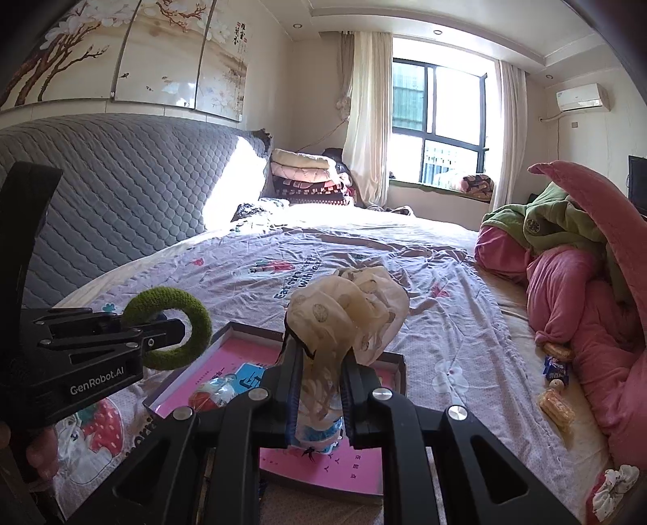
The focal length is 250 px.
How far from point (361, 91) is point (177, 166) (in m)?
2.198

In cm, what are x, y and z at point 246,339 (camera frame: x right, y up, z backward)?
(-13.0, -9.8, -41.3)

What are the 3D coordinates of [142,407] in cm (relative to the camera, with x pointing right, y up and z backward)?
(-24.9, -17.4, -24.8)

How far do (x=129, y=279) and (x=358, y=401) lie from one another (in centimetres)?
72.7

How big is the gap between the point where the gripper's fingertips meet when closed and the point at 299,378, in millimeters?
43

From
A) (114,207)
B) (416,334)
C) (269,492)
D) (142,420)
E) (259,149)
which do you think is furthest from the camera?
(259,149)

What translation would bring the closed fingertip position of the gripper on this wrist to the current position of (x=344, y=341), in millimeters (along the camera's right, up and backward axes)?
(9, 12, 28)

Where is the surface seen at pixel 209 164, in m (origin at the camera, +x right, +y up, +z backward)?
(-0.572, 0.608, -1.080)

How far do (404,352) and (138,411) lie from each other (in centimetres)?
43.2

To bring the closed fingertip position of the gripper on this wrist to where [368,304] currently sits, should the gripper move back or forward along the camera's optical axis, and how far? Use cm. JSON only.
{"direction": "back", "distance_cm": 2.4}

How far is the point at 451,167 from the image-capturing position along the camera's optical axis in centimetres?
287.6

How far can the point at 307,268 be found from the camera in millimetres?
677

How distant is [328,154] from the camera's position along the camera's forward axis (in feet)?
7.991

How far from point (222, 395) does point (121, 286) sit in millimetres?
516

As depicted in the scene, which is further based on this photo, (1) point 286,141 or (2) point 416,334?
(1) point 286,141

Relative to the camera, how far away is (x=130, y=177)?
0.633 m

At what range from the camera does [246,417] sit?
0.063 m

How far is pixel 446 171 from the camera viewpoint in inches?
115.17

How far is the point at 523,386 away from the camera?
287 millimetres

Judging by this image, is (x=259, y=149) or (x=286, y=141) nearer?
(x=259, y=149)

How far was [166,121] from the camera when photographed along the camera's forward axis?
2.577ft

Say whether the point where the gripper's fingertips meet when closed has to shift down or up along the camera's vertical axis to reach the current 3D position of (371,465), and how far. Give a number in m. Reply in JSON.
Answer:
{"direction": "down", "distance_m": 0.160}

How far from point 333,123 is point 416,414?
290.4cm

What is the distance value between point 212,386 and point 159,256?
685 mm

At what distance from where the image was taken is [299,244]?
2.839 feet

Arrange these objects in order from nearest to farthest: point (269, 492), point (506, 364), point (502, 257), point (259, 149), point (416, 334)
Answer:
point (269, 492) → point (506, 364) → point (416, 334) → point (502, 257) → point (259, 149)

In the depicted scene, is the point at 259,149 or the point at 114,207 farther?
the point at 259,149
